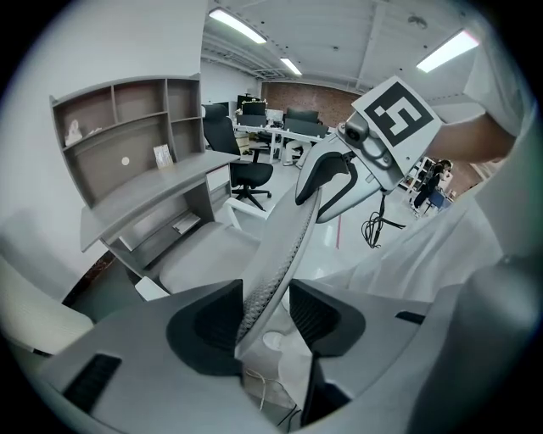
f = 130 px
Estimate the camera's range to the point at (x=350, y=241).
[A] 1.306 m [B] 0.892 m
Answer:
[A] 1.306 m
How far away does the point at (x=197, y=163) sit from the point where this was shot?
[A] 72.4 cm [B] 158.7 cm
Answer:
[A] 72.4 cm
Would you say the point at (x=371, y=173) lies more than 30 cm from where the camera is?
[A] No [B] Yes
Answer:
[A] No
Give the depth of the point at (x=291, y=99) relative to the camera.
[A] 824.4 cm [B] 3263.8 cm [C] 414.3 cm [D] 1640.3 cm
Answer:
[C] 414.3 cm
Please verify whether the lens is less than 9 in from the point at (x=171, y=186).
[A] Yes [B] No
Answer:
[B] No
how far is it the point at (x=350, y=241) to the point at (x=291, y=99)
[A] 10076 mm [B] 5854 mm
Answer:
[B] 5854 mm
